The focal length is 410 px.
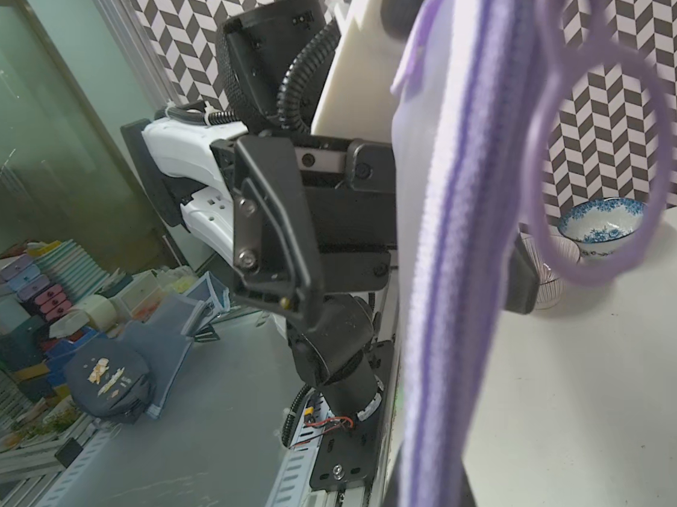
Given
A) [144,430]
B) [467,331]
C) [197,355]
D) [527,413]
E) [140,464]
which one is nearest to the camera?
[467,331]

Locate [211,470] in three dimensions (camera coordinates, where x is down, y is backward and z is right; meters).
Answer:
(0.234, -0.513, -0.141)

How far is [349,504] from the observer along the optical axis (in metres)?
0.074

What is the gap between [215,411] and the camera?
0.607 metres

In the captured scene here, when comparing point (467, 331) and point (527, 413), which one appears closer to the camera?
point (467, 331)

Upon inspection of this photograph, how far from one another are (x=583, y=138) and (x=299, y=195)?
57.6 cm

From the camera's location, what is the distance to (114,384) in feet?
2.169

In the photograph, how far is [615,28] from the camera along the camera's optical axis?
485 millimetres

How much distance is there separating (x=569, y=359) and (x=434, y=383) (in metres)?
0.442

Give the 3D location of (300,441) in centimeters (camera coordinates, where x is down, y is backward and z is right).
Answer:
(20.1, -48.7, -3.8)

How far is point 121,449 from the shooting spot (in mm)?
624

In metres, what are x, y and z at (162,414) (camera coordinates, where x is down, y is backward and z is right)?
(0.217, -0.651, -0.248)

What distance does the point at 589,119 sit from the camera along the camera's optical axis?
535 millimetres

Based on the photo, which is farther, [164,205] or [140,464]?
[140,464]

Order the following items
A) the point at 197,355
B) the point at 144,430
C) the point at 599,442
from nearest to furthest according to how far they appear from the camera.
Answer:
1. the point at 599,442
2. the point at 144,430
3. the point at 197,355

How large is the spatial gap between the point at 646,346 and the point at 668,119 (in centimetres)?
30.1

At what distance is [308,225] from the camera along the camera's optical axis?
0.135m

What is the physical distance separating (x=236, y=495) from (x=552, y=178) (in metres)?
0.577

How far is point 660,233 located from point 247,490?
2.042 feet

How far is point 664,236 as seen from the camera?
512 mm

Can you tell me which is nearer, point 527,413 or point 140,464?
point 527,413

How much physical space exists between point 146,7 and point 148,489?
59.6cm

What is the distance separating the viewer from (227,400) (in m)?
0.612
